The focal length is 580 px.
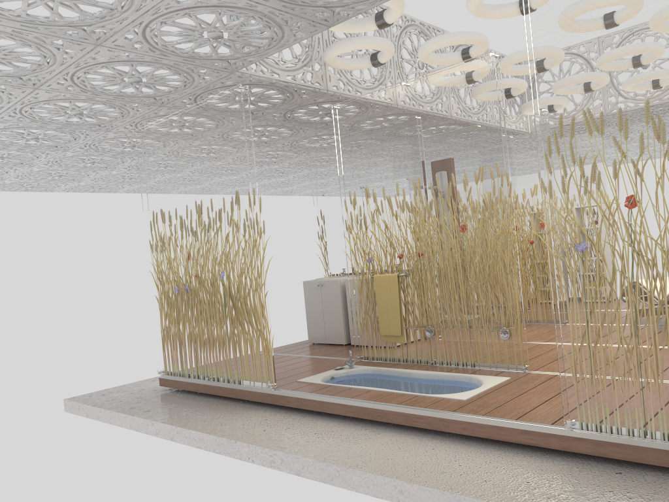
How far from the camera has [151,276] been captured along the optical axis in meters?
6.10

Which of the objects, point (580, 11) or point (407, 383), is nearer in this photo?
point (580, 11)

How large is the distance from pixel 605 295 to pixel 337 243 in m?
4.83

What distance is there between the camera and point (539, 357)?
5176 millimetres

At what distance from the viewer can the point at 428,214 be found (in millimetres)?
5192

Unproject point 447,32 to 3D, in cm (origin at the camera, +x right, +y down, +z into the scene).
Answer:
(156, -302, 800)

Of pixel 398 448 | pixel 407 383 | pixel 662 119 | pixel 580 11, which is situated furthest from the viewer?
pixel 407 383

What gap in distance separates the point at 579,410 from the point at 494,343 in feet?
5.54

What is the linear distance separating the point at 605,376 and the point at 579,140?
4.10 feet

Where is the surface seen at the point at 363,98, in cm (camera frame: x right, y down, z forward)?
(28, -148, 562)

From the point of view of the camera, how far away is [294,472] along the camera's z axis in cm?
372

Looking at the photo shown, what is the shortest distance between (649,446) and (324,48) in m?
4.78

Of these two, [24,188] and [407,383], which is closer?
[407,383]

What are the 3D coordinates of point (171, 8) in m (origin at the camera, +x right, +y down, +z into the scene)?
(-1.07, -1.59, 3.80)

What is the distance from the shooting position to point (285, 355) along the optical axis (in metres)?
6.64

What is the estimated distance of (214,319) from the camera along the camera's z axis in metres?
5.37

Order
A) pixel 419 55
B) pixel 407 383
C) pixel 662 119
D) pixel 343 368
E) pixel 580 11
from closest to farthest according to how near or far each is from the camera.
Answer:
pixel 662 119
pixel 580 11
pixel 407 383
pixel 343 368
pixel 419 55

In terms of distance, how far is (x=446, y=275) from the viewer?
5100 millimetres

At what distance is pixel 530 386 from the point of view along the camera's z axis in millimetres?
4212

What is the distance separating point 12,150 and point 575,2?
22.4 ft

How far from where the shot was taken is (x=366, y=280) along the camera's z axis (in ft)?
18.8

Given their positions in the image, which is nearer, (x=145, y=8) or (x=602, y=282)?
(x=602, y=282)

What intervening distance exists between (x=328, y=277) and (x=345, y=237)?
1.72 meters
